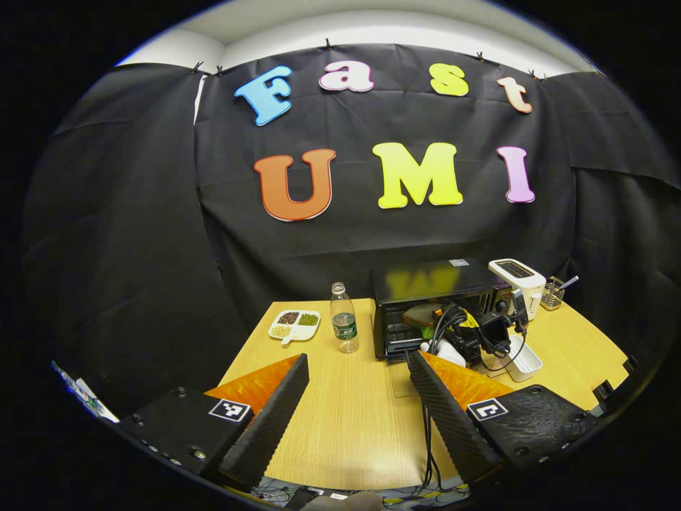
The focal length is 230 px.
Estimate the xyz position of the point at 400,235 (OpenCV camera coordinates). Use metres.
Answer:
(0.220, -0.086, 0.810)

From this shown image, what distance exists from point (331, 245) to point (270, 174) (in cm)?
37.6

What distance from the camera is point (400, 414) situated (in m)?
0.32

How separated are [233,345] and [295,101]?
1.14 m

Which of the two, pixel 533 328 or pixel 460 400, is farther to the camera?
pixel 533 328

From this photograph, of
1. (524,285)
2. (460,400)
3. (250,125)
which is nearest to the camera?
(460,400)

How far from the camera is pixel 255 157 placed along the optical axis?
735mm

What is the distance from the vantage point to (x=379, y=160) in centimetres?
74.0

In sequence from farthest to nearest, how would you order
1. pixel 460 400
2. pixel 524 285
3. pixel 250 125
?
pixel 250 125, pixel 524 285, pixel 460 400

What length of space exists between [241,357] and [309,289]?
1.385 ft

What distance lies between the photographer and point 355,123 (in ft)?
2.29

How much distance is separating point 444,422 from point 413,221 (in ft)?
2.61

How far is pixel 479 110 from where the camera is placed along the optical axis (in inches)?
24.80

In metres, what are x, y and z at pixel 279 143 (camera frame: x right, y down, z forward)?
(-0.233, -0.469, 0.722)

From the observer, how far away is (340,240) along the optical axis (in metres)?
0.82

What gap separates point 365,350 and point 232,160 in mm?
862

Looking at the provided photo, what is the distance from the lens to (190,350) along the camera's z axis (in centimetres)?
62.7

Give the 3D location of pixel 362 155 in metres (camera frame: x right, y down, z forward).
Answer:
(0.070, -0.406, 0.737)

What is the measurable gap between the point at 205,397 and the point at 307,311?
658 millimetres

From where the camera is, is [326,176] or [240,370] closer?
[240,370]

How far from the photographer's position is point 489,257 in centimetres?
80.2

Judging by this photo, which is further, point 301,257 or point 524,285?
point 301,257

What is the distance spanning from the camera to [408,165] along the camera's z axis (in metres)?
0.74
